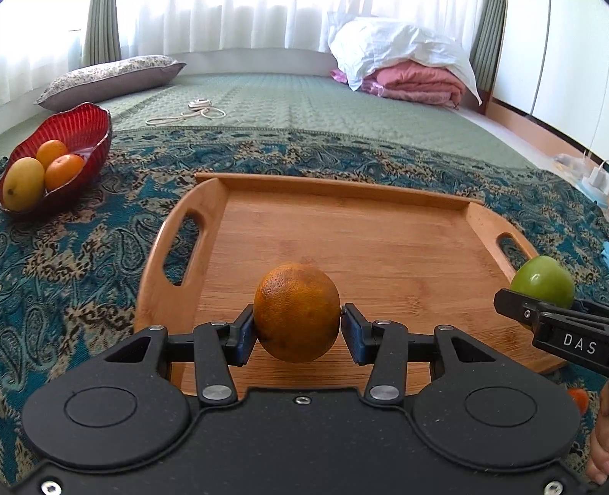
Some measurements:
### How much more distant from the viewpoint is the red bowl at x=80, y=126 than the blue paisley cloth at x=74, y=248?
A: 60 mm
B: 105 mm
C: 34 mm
B

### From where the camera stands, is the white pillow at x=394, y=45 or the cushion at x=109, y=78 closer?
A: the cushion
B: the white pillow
A

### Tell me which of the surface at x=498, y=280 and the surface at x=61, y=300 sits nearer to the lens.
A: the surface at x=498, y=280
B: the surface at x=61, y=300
B

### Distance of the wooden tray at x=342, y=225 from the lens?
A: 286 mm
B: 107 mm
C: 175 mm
A

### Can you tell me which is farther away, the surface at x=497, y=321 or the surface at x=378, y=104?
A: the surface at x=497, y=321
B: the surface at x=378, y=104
B

